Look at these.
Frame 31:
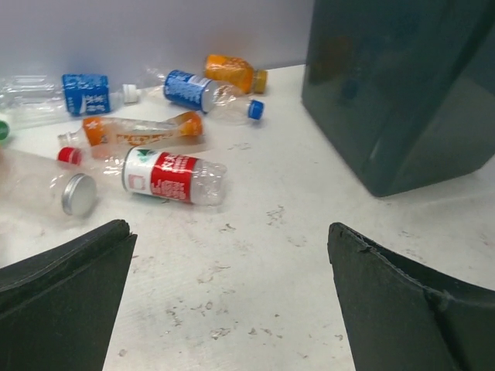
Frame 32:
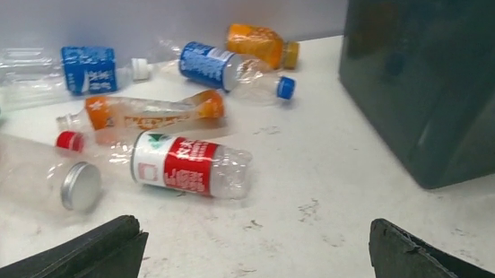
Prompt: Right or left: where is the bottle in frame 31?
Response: left

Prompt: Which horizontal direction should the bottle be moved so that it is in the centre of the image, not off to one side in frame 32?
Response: right

